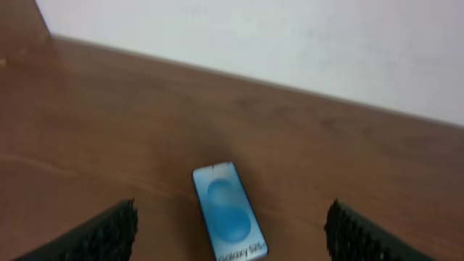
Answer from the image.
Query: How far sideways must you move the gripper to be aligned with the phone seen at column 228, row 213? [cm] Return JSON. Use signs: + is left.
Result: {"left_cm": 0.7}
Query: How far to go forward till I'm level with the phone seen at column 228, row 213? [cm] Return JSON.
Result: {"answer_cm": 19.2}
